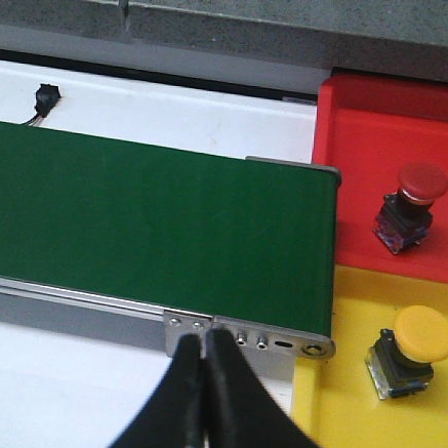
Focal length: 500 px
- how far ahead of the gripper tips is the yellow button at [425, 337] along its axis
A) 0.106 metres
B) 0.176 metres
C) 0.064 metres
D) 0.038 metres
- B)
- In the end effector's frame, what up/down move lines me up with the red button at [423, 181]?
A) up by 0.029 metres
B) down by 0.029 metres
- B)
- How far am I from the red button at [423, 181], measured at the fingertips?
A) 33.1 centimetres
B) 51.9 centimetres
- A)
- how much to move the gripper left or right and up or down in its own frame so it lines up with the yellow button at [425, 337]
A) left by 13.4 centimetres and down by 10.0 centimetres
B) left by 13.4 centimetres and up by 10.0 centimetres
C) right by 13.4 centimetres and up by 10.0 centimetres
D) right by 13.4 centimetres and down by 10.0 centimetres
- D)
